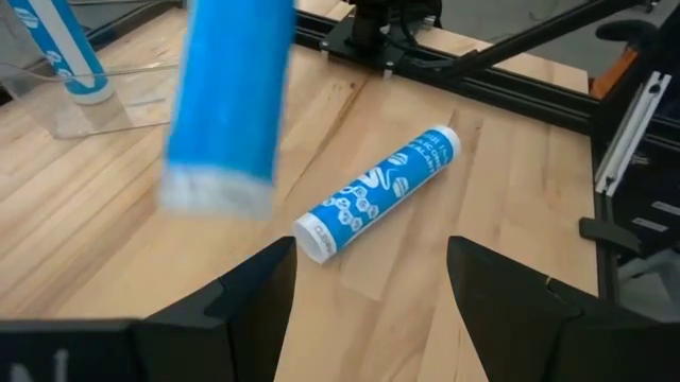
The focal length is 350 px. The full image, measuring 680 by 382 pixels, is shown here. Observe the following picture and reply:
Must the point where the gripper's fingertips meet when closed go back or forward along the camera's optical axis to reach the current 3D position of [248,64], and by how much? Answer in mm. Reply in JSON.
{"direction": "forward", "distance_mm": 20}

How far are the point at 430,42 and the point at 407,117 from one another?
0.219m

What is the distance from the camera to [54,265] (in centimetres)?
31.4

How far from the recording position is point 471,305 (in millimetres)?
90

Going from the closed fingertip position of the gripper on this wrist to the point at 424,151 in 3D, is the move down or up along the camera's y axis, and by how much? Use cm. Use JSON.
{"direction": "up", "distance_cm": 6.7}

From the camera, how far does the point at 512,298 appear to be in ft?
0.237

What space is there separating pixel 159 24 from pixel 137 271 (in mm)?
458

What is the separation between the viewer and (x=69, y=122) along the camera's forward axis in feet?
1.283

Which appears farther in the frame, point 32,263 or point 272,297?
point 32,263

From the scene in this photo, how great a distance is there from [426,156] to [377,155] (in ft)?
0.245

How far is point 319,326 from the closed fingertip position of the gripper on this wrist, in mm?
217

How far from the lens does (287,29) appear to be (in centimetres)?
14.0

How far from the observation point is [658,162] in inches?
18.58

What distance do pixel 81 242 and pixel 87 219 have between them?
0.089ft

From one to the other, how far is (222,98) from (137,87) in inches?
12.67

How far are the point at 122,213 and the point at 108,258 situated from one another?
0.051m

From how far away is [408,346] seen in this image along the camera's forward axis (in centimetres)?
29.8

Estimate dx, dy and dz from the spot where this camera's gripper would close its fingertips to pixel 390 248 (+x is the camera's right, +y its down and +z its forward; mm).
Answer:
(39, 37, 245)

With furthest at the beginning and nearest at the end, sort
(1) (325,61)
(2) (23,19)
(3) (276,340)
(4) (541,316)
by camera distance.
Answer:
(1) (325,61) > (2) (23,19) > (3) (276,340) > (4) (541,316)

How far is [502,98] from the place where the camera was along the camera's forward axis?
51.1 centimetres

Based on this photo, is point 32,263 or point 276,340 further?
point 32,263

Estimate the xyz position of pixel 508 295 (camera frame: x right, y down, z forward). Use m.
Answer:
(0.036, 0.022, 0.074)

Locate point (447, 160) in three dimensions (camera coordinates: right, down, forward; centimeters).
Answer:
(12.2, -3.9, 39.9)

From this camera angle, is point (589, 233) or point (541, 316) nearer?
point (541, 316)

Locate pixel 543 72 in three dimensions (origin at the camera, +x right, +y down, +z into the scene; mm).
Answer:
(343, -208, 582)

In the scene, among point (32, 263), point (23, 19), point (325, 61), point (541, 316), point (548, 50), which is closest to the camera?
point (541, 316)

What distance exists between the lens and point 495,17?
262.6cm
